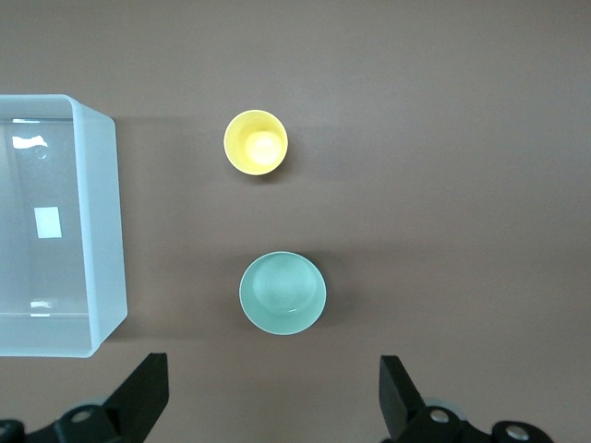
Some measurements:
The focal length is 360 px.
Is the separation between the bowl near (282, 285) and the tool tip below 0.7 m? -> yes
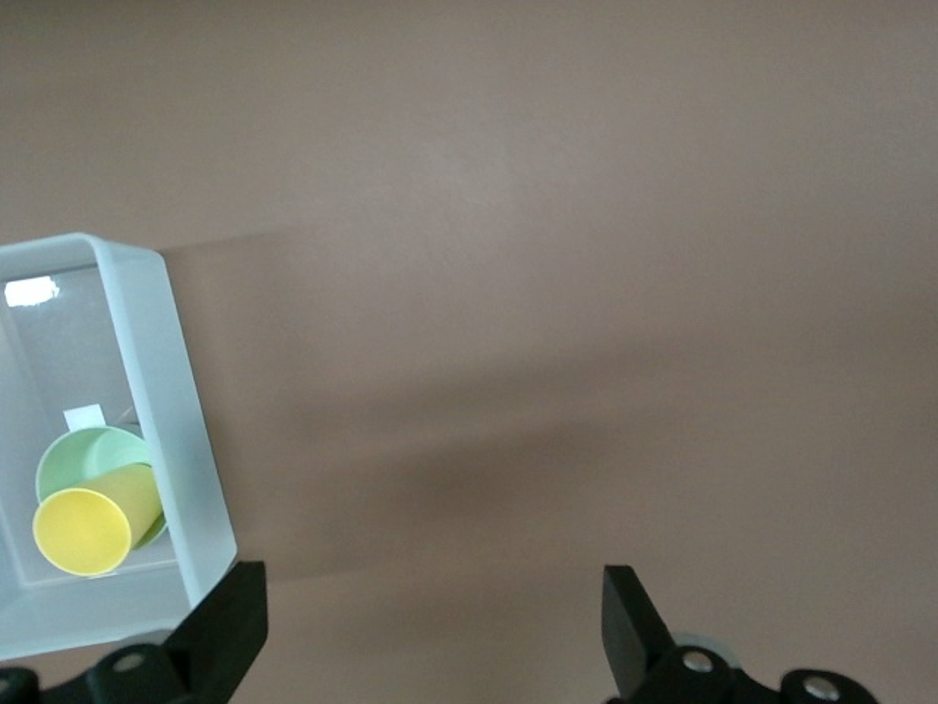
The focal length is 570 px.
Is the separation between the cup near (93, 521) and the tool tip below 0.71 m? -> yes
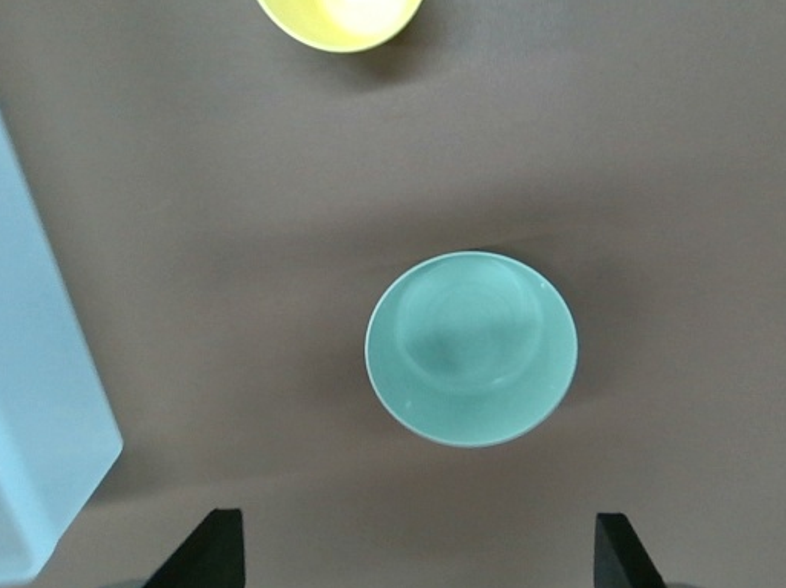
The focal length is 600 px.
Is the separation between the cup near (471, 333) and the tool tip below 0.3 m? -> yes
